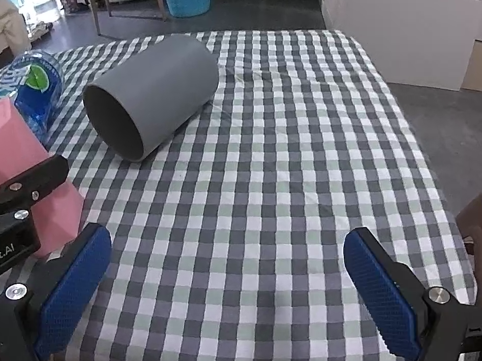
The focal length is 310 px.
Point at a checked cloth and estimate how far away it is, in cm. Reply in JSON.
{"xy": [227, 300], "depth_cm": 15.6}
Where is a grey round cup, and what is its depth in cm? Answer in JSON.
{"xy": [137, 105], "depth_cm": 20.3}
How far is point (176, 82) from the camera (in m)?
0.230
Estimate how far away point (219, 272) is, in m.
0.170
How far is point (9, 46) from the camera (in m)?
1.330
